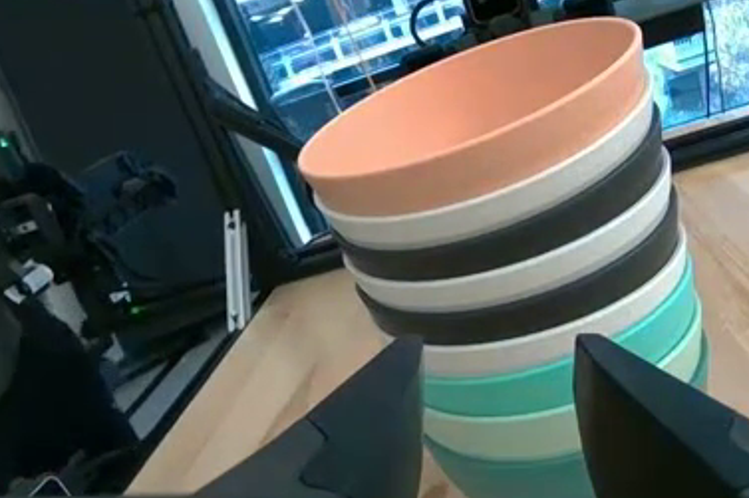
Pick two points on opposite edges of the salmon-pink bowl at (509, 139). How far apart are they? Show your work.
Physical span ≈ 12.7 cm
Opposite edges: (311, 182), (640, 63)
Apparent span = sqrt((640 - 311)^2 + (182 - 63)^2) = 350 px
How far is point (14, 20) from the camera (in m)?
2.860
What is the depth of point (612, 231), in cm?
23.6
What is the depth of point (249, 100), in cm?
358.7
